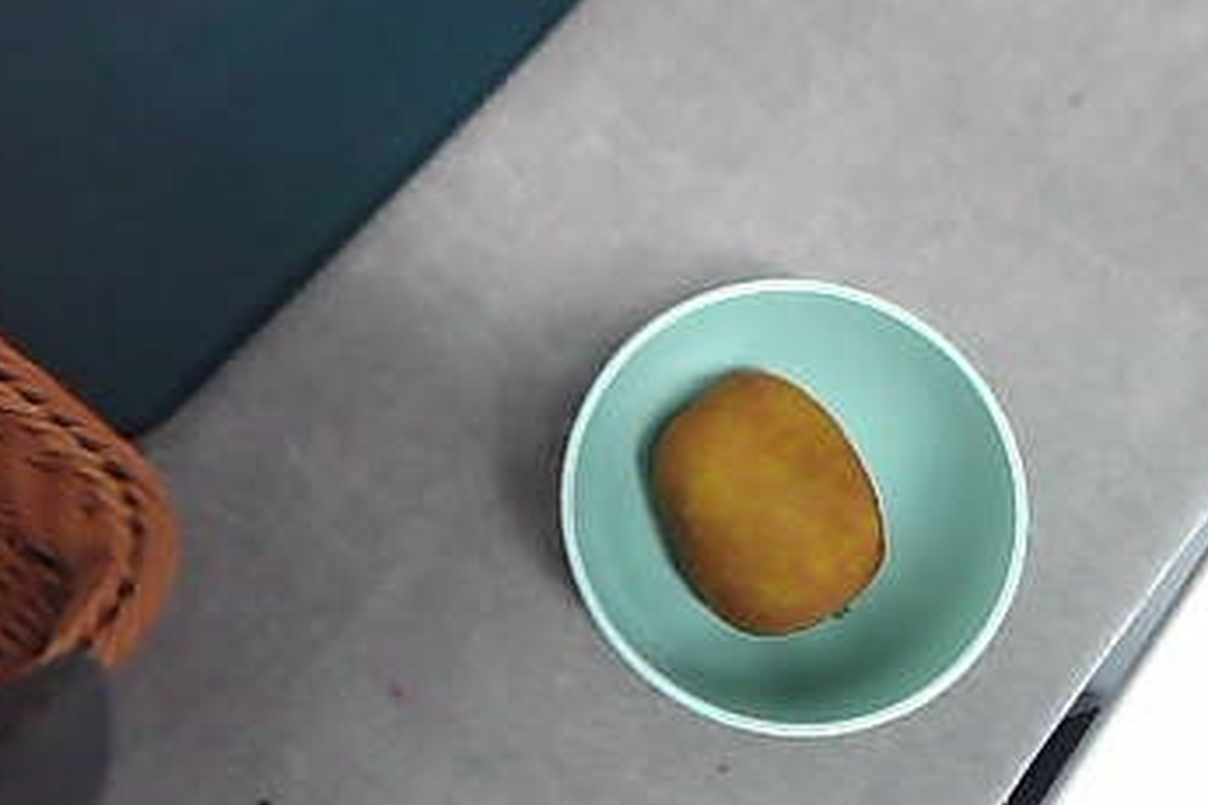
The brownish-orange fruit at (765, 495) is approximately 56 millimeters in width.
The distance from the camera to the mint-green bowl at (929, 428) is 439 millimeters.
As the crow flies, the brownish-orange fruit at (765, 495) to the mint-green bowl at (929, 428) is 53 millimeters.
